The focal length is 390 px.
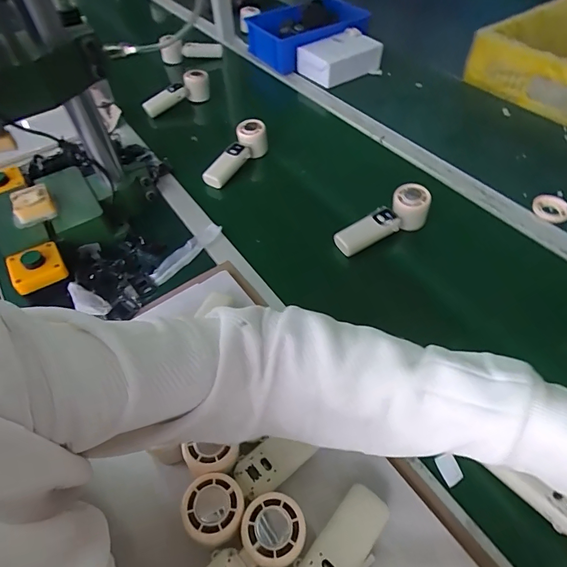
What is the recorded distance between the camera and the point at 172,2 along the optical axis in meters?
1.541

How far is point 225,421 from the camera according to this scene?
0.298 m

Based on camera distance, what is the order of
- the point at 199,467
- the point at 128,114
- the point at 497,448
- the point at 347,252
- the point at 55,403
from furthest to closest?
the point at 128,114 > the point at 347,252 > the point at 199,467 > the point at 497,448 > the point at 55,403

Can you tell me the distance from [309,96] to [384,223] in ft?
1.810

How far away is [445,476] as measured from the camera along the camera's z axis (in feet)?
1.382

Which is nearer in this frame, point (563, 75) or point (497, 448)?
point (497, 448)

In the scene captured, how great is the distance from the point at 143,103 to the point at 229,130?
0.262 m

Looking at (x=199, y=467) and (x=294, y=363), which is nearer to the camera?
(x=294, y=363)

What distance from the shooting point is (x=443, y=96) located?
2.965 feet

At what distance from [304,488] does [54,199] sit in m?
0.569

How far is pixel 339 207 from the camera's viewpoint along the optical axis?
29.27 inches

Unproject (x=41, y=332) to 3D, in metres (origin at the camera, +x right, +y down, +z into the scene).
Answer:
(-0.139, 0.028, 0.222)

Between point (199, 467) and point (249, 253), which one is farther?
point (249, 253)

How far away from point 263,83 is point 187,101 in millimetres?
232

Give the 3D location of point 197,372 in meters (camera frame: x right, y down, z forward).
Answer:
(-0.060, 0.062, 0.273)

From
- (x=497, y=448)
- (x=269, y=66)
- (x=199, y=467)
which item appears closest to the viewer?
(x=497, y=448)

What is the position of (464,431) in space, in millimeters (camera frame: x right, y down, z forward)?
(117, 96, 251)

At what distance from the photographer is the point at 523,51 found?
872 millimetres

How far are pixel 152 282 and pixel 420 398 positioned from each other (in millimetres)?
450

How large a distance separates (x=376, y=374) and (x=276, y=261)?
555mm

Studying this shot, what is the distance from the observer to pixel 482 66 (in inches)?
36.86

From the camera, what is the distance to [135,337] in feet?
0.842

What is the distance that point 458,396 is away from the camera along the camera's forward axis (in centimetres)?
25.2
